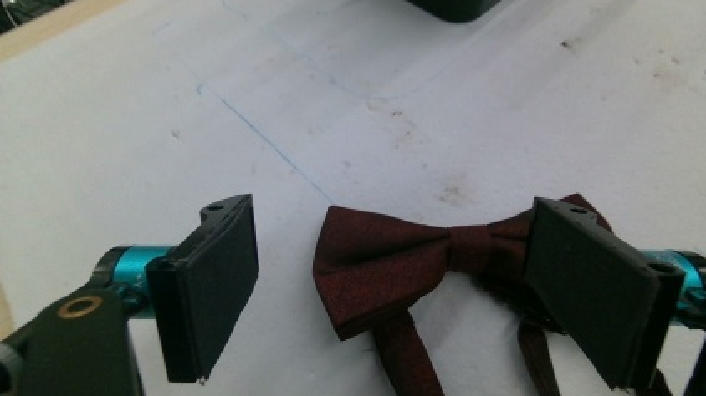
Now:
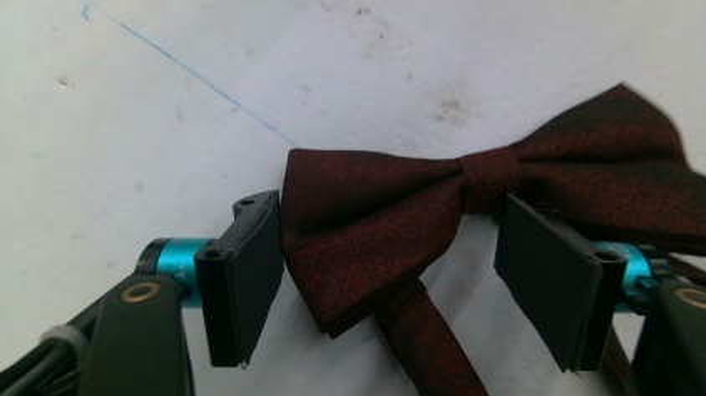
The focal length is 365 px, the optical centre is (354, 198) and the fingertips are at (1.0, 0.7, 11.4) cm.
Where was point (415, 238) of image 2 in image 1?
[410, 277]
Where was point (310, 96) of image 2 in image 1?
[349, 169]
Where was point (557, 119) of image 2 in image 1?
[528, 211]
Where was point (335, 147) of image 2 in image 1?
[362, 209]
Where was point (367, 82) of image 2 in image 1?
[392, 165]
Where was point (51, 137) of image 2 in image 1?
[159, 173]
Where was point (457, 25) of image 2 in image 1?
[465, 133]
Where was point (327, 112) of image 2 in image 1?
[360, 183]
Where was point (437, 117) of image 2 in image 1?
[440, 198]
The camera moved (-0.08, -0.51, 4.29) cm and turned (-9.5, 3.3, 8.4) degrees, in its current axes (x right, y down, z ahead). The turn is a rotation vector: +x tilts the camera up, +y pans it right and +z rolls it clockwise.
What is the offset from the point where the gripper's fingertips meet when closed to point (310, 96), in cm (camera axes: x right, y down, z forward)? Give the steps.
Same point in image 1: (349, 169)
Lens distortion: small, but the point shifts too little to triangulate reliably
Depth by eye ≈ 13.4 cm
Right of the camera = (x - centre x) × depth / focal length = (310 - 354) × 13.4 / 365 = -1.6 cm
Down from the camera = (y - centre y) × depth / focal length = (96 - 198) × 13.4 / 365 = -3.7 cm
From the fingertips = (right, down, depth) - fingertips = (-1.6, -3.7, 13.4) - (1.0, 0.7, 11.4) = (-2.6, -4.4, 2.0) cm
Would the fingertips close on that exact spot? no
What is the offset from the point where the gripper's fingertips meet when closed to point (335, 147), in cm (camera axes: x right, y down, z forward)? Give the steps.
Same point in image 1: (362, 209)
Lens distortion: small
Corrected for the turn = (362, 209) rotated by (9.5, -3.3, -8.4) degrees = (338, 149)
Parallax in x = 338 - 335 = 3 px, too small to triangulate
Depth by eye ≈ 12.7 cm
Right of the camera = (x - centre x) × depth / focal length = (335 - 354) × 12.7 / 365 = -0.7 cm
Down from the camera = (y - centre y) × depth / focal length = (147 - 198) × 12.7 / 365 = -1.8 cm
From the fingertips = (right, down, depth) - fingertips = (-0.7, -1.8, 12.7) - (1.0, 0.7, 11.4) = (-1.7, -2.5, 1.3) cm
Would the fingertips close on that exact spot? no
